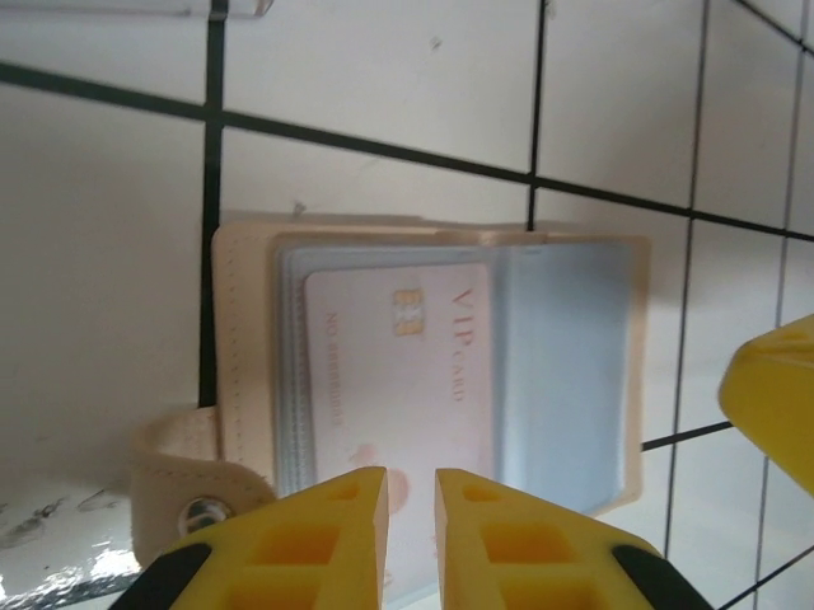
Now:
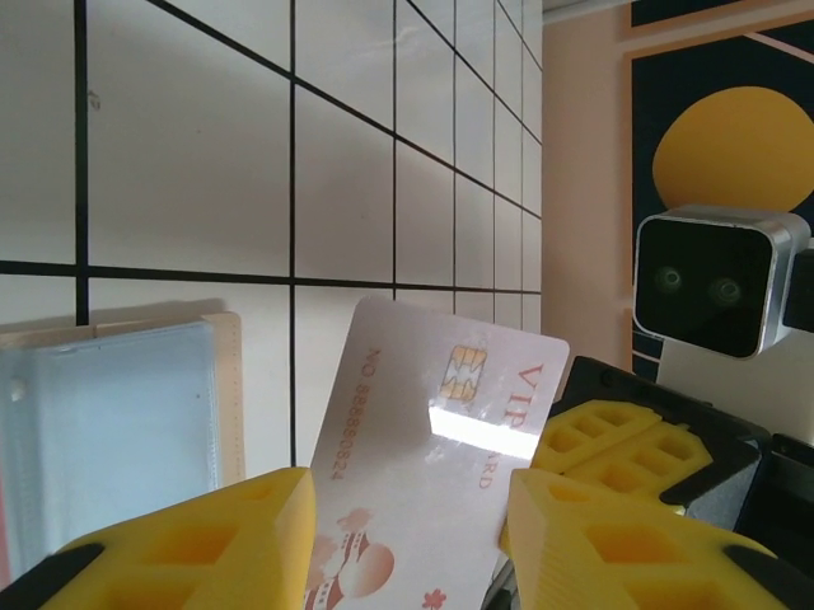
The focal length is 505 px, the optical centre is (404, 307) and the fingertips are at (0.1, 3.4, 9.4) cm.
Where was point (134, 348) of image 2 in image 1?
[576, 260]
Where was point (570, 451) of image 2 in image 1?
out of view
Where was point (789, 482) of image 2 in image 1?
out of view
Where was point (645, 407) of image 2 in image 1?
out of view
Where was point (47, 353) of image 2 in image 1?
[518, 252]
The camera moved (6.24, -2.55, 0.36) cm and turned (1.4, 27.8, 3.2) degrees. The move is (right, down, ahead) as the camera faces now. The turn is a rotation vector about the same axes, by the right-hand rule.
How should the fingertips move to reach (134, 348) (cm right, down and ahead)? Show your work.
Same point in image 1: (576, 260)
Lens distortion: small
Without the rotation = (576, 260) rotated by (-1.4, -27.8, -3.2) degrees = (322, 272)
Parallax in x = 322 - 134 = 188 px
Pixels from centre = 322 - 404 = -82 px
Depth = (focal length × move right - pixels from centre × move ahead) / parallax = (505 × 6.24 - (-82) × 0.36) / 188 = (3151.2 - (-29.52)) / 188 = 3180.72 / 188 = 16.9 cm
Right of the camera = (x - centre x) × depth / focal length = (134 - 404) × 16.9 / 505 = -9.0 cm
Down from the camera = (y - centre y) × depth / focal length = (348 - 307) × 16.9 / 505 = 1.4 cm
Offset = (right, down, depth) - fingertips = (-9.0, 1.4, 16.9) - (0.1, 3.4, 9.4) = (-9.1, -2.0, 7.5) cm
Would the fingertips close on that exact spot? no
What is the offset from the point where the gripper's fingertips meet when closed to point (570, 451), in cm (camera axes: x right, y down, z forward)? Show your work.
Same point in image 1: out of view, so can't triangulate
Estimated depth ≈ 13.3 cm
Right of the camera = (x - centre x) × depth / focal length = (570 - 404) × 13.3 / 505 = 4.4 cm
Down from the camera = (y - centre y) × depth / focal length = (451 - 307) × 13.3 / 505 = 3.8 cm
Offset = (right, down, depth) - fingertips = (4.4, 3.8, 13.3) - (0.1, 3.4, 9.4) = (4.3, 0.4, 3.9) cm
Would the fingertips close on that exact spot? no
